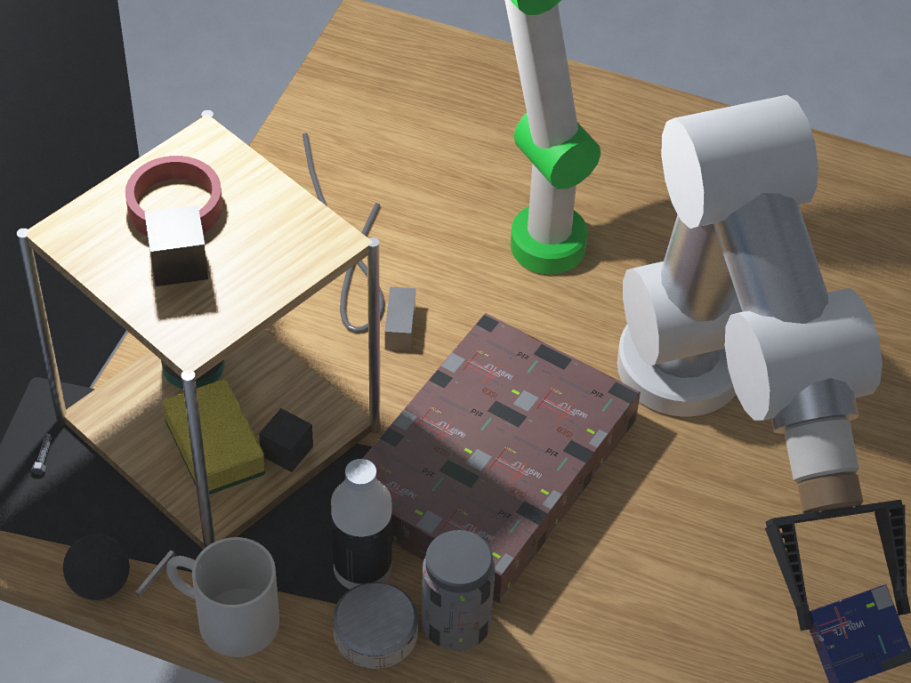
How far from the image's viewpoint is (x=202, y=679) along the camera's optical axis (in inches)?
112.45

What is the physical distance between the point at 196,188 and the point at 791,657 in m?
0.760

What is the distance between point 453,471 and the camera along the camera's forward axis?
2.109 meters

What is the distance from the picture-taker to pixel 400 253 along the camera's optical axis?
2.371 metres

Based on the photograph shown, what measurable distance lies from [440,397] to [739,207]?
0.421 metres

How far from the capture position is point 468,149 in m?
2.481

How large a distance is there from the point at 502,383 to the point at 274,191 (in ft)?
1.142

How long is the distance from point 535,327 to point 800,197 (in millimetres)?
451

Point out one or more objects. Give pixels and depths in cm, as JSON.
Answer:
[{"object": "ball", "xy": [96, 566], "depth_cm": 201.6}, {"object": "mug", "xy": [232, 583], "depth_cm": 206.3}]

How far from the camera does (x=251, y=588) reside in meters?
2.069

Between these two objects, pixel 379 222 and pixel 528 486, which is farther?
pixel 379 222

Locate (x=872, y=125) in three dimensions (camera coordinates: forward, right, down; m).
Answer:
(3.590, 0.739, -0.382)

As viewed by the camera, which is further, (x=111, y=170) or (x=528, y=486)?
(x=111, y=170)

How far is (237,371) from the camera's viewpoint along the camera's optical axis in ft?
7.334

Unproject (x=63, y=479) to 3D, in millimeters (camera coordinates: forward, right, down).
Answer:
(2155, -417, 147)

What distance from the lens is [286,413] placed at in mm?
2149

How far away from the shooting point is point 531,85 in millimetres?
2129

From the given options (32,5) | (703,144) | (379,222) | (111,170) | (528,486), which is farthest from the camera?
(111,170)
